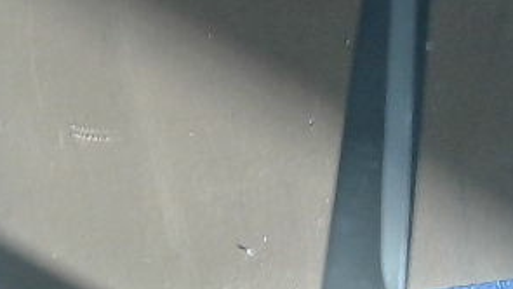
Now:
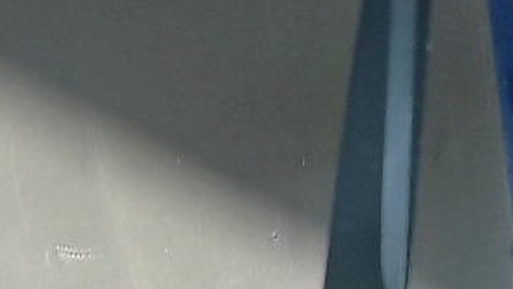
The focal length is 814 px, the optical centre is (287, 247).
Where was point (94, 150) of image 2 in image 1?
[118, 20]
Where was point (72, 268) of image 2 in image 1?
[87, 152]
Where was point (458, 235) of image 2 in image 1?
out of view
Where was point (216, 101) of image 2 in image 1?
out of view
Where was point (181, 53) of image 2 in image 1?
out of view
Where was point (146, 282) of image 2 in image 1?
[168, 171]
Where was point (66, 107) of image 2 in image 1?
out of view
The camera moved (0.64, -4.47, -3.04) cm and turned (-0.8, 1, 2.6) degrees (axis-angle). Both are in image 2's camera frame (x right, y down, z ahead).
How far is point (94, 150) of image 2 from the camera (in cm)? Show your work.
Same point in image 1: (118, 20)
Lens distortion: small
Corrected for the turn = (118, 20) rotated by (0.8, -1, -2.6) degrees = (92, 15)
Disparity in y = 15 − 150 = -135 px
Pixels from centre = 15 − 247 = -232 px
Depth = (focal length × move down − pixels from centre × move ahead) ÷ disparity = (814 × (-4.47) − (-232) × (-3.04)) ÷ (-135) = (-3638.58 − 705.28) ÷ (-135) = -4343.86 ÷ (-135) = 32.2 cm
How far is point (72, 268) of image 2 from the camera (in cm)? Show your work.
Same point in image 1: (87, 152)
Lens distortion: small
Corrected for the turn = (87, 152) rotated by (0.8, -1, -2.6) degrees = (67, 150)
Disparity in y = 150 − 268 = -118 px
Pixels from centre = 150 − 247 = -97 px
Depth = (focal length × move down − pixels from centre × move ahead) ÷ disparity = (814 × (-4.47) − (-97) × (-3.04)) ÷ (-118) = (-3638.58 − 294.88) ÷ (-118) = -3933.46 ÷ (-118) = 33.3 cm
